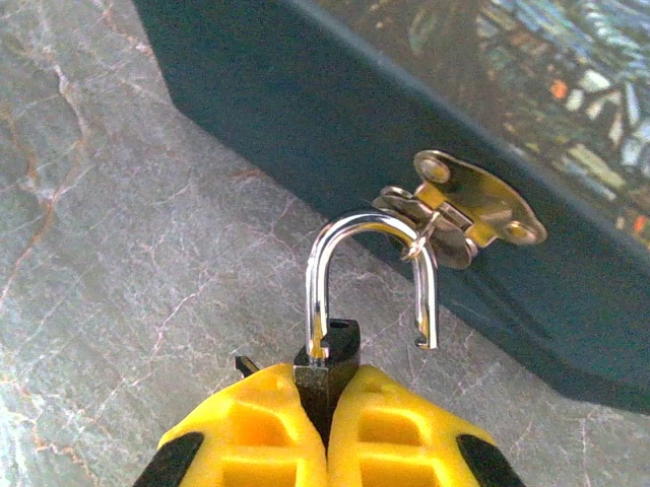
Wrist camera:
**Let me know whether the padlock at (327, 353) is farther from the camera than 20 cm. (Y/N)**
N

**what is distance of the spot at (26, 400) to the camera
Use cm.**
9.9 cm

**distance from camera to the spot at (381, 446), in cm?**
6.1 cm

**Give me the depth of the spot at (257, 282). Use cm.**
11.5 cm

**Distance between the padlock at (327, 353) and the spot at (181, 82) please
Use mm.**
77 mm

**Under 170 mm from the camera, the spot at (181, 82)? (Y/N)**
Y

